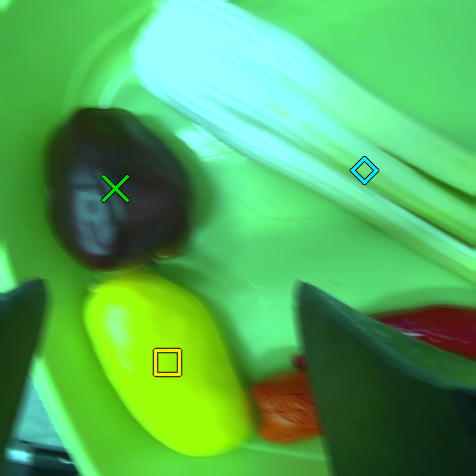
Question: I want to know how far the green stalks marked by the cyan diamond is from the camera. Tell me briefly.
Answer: Approximately 0.194 m.

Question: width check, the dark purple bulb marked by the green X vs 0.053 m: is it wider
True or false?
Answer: True.

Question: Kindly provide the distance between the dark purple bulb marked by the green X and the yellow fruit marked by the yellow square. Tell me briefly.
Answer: Looks like 0.090 m.

